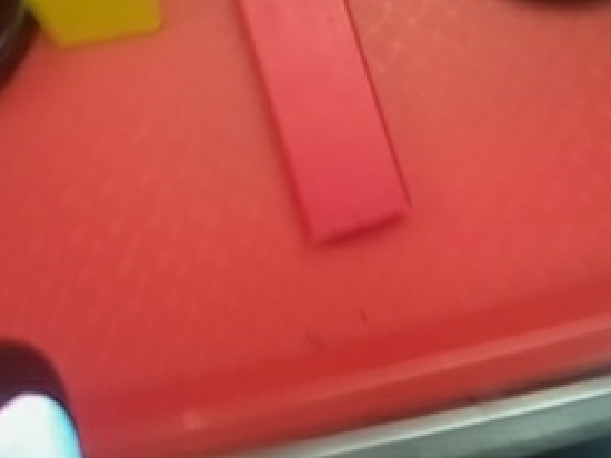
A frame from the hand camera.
Is there a red block in view? (yes/no)
Yes

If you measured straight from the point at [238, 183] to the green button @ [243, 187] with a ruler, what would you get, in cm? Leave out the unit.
No green button in view

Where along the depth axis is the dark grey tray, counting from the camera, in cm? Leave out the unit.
Not in view

